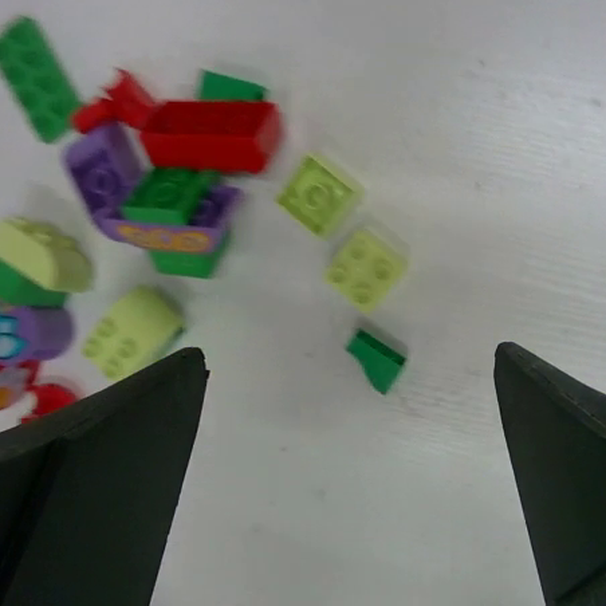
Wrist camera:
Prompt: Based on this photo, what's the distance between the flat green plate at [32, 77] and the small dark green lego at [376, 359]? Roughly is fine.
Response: 0.25 metres

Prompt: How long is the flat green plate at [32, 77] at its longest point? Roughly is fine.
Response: 0.07 metres

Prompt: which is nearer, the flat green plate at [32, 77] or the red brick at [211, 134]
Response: the red brick

